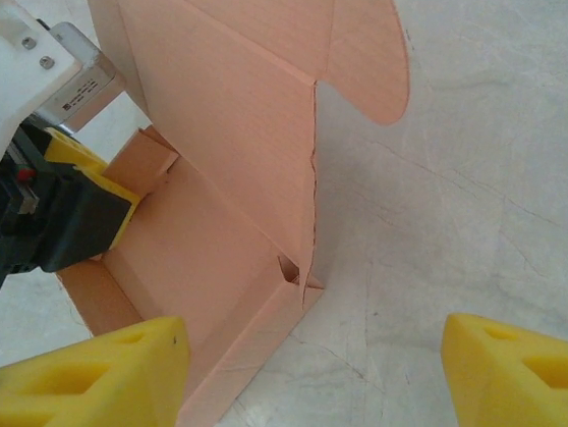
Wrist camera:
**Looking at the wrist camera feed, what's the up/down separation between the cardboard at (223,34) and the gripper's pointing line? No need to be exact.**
58 millimetres up

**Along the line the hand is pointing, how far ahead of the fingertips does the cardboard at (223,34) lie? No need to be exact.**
around 82 millimetres

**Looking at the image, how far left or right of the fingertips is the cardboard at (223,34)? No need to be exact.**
32 millimetres left

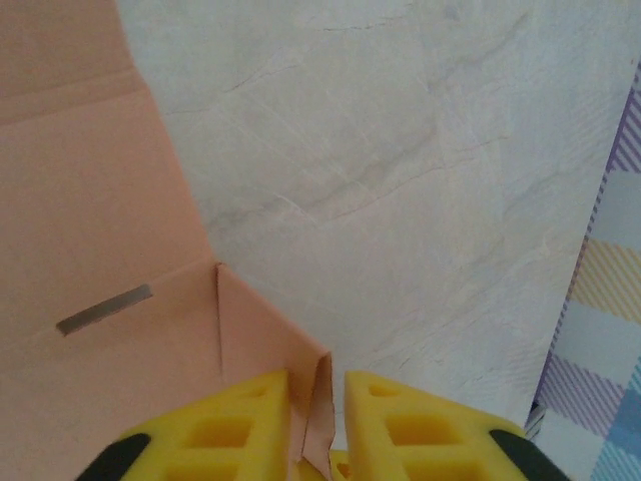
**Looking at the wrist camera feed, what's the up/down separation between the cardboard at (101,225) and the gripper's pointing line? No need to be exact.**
26 millimetres up

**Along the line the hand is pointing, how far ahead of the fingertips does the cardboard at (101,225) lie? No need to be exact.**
around 38 millimetres

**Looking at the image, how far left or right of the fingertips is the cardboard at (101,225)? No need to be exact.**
64 millimetres left

